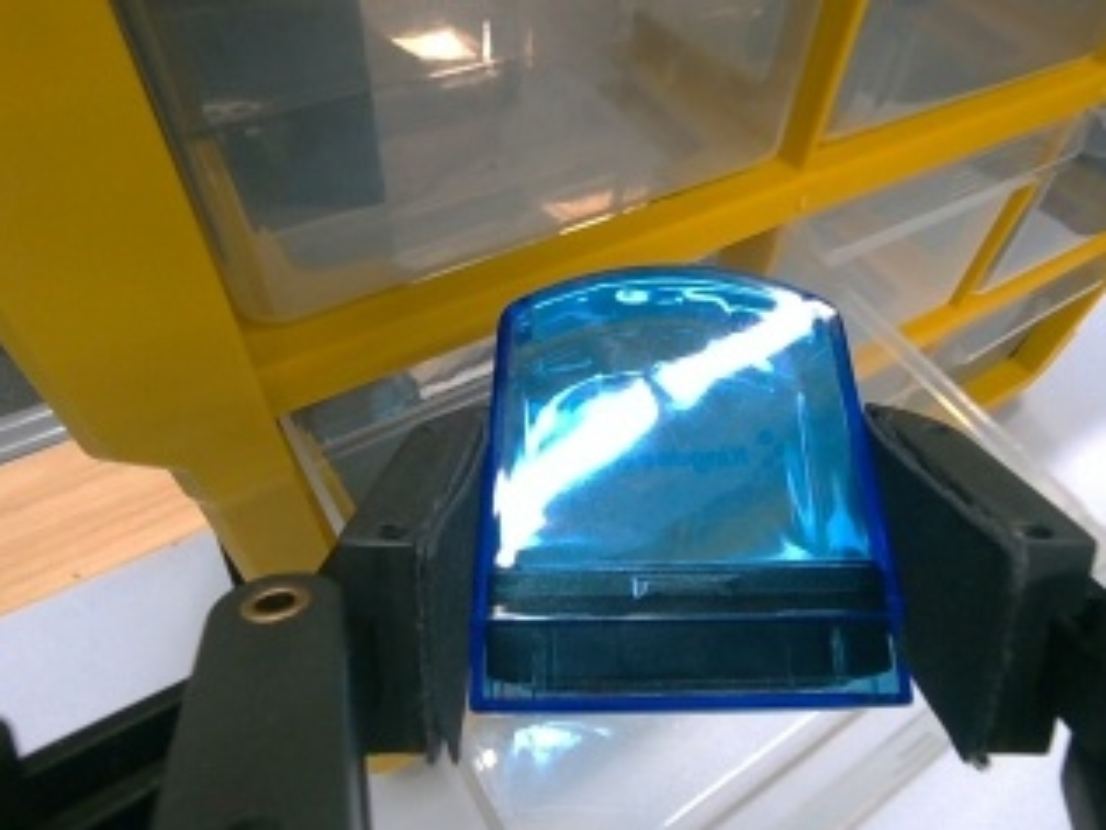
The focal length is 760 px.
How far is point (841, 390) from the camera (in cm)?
9.7
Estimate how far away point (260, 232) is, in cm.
11.0
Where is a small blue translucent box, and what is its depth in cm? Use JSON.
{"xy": [684, 569], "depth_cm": 8.6}
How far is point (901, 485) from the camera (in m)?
0.088
